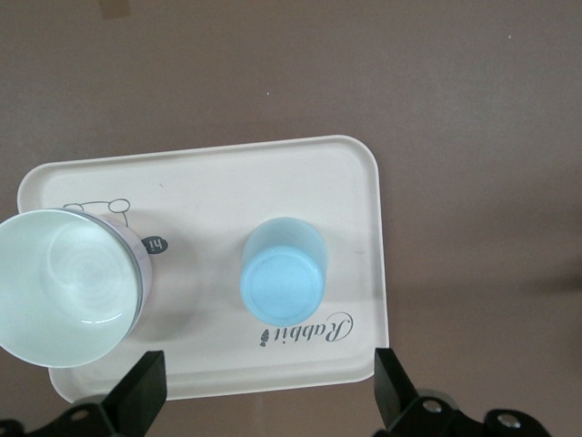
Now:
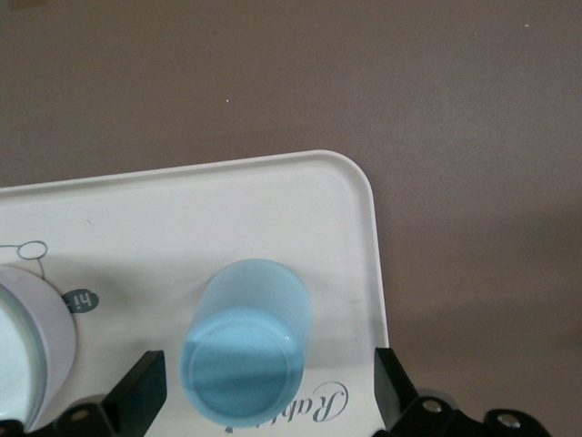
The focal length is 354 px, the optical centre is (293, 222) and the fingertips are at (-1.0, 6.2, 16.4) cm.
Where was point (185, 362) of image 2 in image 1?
[245, 280]
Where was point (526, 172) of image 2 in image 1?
[502, 156]
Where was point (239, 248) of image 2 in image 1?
[274, 208]
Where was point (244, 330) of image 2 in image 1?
[285, 260]
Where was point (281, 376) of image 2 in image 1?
[309, 291]
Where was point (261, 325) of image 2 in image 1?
[297, 258]
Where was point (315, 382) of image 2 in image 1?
[328, 312]
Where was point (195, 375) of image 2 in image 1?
[252, 289]
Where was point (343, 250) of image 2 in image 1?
[353, 213]
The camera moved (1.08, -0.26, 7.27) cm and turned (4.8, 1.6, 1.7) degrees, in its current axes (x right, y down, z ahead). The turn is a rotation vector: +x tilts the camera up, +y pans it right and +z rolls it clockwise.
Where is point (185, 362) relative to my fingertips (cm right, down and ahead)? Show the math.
Match in image 1: (245, 280)
Lens distortion: small
Without the rotation = (245, 280) rotated by (-4.8, -1.6, -1.7) degrees = (236, 313)
Shift in x = 236 - 185 = 51 px
Pixels from centre = 236 - 293 = -57 px
Depth = (focal length * move right - pixels from centre * move ahead) / shift = (354 * 1.08 - (-57) * 7.27) / 51 = (382.32 - (-414.39)) / 51 = 796.71 / 51 = 15.6 cm
Right of the camera = (x - centre x) * depth / focal length = (185 - 293) * 15.6 / 354 = -4.8 cm
Down from the camera = (y - centre y) * depth / focal length = (362 - 222) * 15.6 / 354 = 6.2 cm
Offset = (right, down, depth) - fingertips = (-4.8, 6.2, 15.6) - (-1.0, 6.2, 16.4) = (-3.8, 0.0, -0.8) cm
Between the fingers? maybe
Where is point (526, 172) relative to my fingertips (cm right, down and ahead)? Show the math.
Match in image 1: (502, 156)
Lens distortion: small
Without the rotation = (502, 156) rotated by (-4.8, -1.6, -1.7) degrees = (485, 181)
Shift in x = 485 - 526 = -41 px
Pixels from centre = 485 - 293 = 192 px
Depth = (focal length * move right - pixels from centre * move ahead) / shift = (354 * 1.08 - 192 * 7.27) / (-41) = (382.32 - 1395.84) / (-41) = -1013.52 / (-41) = 24.7 cm
Right of the camera: about 16.5 cm
Down from the camera: about -3.6 cm
Offset = (right, down, depth) - fingertips = (16.5, -3.6, 24.7) - (-1.0, 6.2, 16.4) = (17.5, -9.8, 8.3) cm
Between the fingers? no
